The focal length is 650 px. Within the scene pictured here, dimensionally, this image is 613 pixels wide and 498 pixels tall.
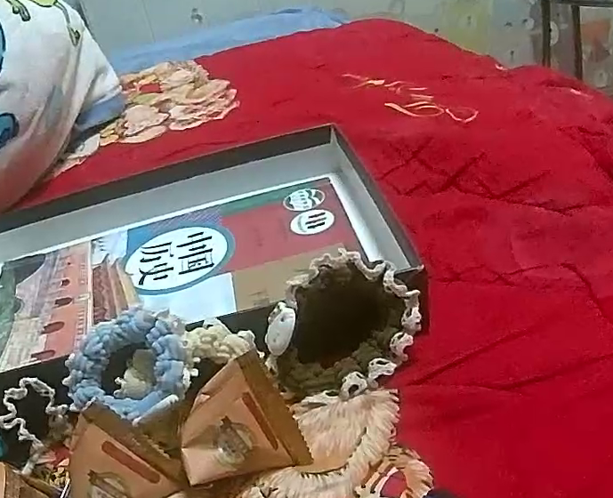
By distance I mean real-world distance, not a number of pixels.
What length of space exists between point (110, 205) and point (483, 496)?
14.87 inches

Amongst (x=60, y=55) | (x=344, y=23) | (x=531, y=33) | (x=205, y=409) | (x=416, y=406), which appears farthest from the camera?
(x=531, y=33)

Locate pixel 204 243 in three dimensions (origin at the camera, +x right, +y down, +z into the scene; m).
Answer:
(-0.073, -0.005, 0.472)

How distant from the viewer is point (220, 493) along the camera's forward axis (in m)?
0.281

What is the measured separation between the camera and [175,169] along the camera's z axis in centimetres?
52.2

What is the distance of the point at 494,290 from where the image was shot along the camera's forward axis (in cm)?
36.5

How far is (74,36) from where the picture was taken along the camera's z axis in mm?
724

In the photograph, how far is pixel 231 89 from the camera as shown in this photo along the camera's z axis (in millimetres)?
782

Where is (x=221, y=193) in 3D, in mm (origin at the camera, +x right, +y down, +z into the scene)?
(-66, -44, 522)

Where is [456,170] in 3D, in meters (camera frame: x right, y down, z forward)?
(0.110, -0.058, 0.475)

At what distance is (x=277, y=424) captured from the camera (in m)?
0.286

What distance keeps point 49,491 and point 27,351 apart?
136 millimetres

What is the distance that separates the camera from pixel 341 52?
0.847 m

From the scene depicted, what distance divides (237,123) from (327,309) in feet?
1.295

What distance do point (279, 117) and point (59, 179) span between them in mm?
239

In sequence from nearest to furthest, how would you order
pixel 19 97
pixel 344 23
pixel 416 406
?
pixel 416 406
pixel 19 97
pixel 344 23

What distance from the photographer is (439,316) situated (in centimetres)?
35.5

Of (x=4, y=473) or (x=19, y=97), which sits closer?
(x=4, y=473)

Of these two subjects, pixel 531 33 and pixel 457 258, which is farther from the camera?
pixel 531 33

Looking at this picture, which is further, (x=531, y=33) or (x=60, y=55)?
(x=531, y=33)

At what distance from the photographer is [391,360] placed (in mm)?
323

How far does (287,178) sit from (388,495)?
311 millimetres

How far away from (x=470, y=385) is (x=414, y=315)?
1.76 inches
